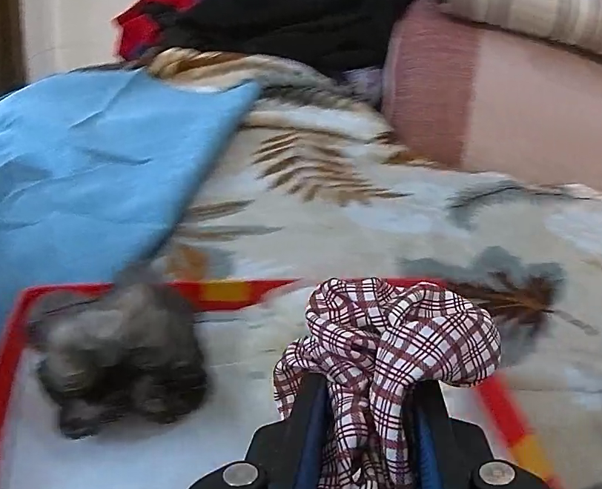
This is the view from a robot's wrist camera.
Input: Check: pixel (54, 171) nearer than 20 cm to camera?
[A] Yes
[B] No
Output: B
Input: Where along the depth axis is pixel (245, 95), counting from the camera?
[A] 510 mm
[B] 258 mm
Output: A
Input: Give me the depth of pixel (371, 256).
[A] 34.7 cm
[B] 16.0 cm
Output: A
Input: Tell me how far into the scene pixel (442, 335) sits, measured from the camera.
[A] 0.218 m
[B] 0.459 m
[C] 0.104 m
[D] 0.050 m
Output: C
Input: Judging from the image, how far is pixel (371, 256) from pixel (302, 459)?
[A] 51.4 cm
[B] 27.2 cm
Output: B
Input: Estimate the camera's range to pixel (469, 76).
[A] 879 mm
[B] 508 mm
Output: B
